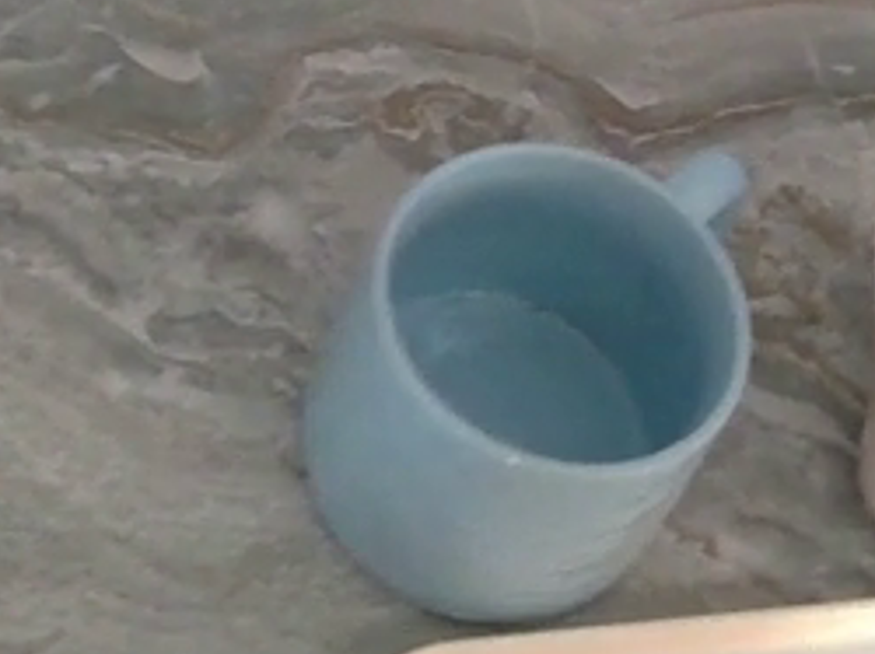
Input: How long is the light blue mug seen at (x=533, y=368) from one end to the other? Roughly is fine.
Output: 124 millimetres.
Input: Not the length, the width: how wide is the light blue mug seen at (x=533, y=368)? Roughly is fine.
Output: 85 millimetres.
